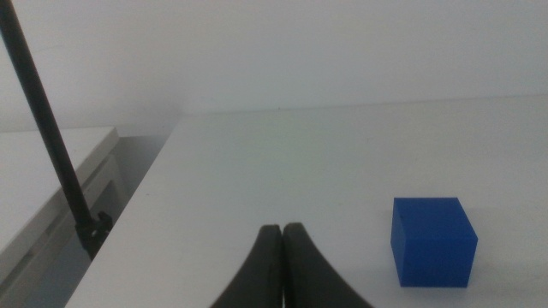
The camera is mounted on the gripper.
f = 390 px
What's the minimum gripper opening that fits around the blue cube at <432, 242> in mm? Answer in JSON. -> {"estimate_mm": 68}
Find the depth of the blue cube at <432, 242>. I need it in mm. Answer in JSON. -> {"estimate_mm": 281}
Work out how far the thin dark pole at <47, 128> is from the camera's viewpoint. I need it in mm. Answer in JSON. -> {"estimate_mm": 404}
